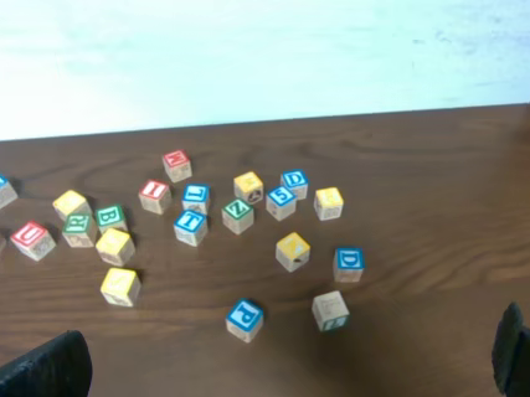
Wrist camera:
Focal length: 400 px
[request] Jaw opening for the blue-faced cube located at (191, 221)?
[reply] 3.9 cm
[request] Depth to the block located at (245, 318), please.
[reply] 42.4 cm
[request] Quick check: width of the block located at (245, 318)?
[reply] 3.6 cm
